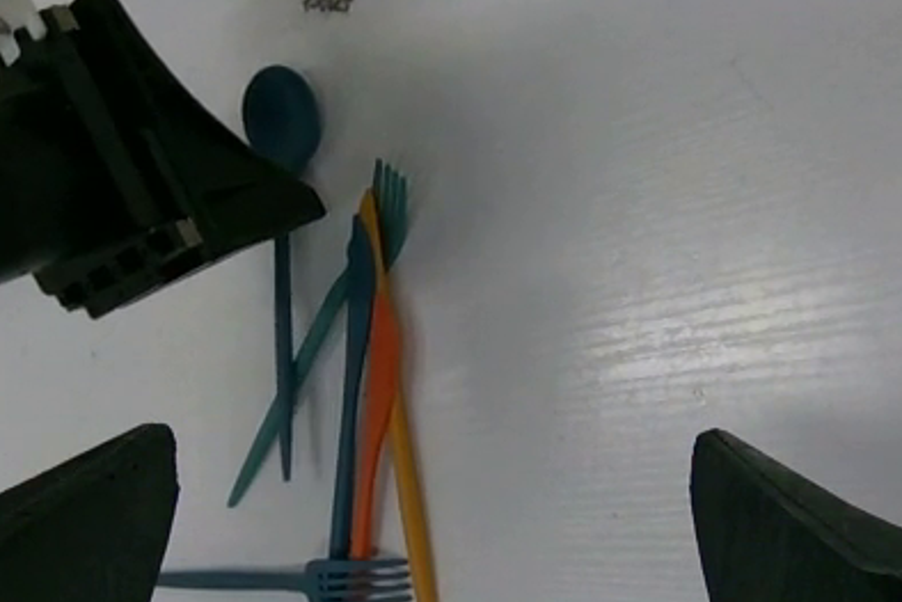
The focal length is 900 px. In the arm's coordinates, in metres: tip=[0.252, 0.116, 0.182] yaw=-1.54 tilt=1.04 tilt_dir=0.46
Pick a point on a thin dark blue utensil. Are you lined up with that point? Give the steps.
Thin dark blue utensil: pixel (339, 587)
Spot straight below the gripper: (753, 411)
Offset right in the picture ≈ -0.165 m
Offset up in the picture ≈ -0.078 m
Picture right, in the arm's axes = (cos(yaw), sin(yaw)) = (cos(-1.54), sin(-1.54)) = (0.031, -1.000)
Picture up, in the arm's axes = (-sin(yaw), cos(yaw)) = (1.000, 0.031)
Move = offset right · picture right + offset up · picture up = -0.165 · (0.031, -1.000) + (-0.078) · (1.000, 0.031) = (-0.083, 0.163) m
Goal = tip + move = (0.252, 0.116) + (-0.083, 0.163) = (0.169, 0.279) m
Distance to move = √((-0.083)² + 0.163²) = 0.183 m
Lined up (within 0.02 m)? 0.183 ≥ 0.02, so no
